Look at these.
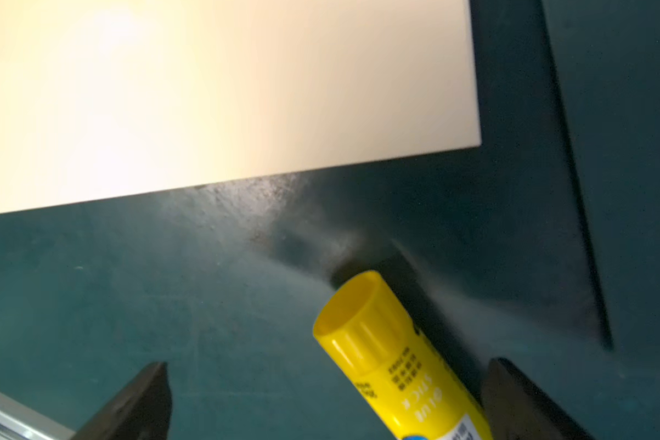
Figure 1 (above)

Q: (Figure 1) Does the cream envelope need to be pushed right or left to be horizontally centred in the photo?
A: right
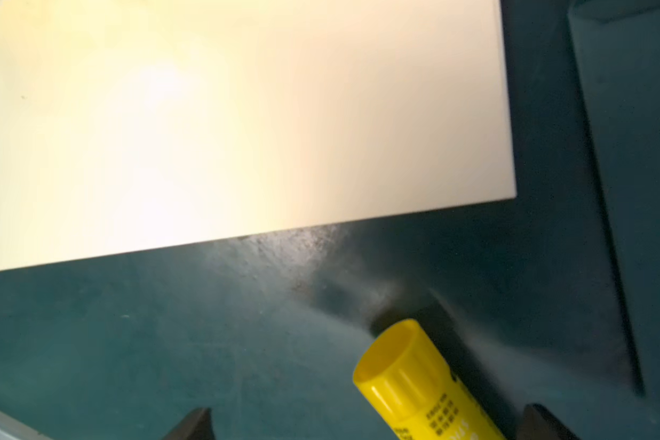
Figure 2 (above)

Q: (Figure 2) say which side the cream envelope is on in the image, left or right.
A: left
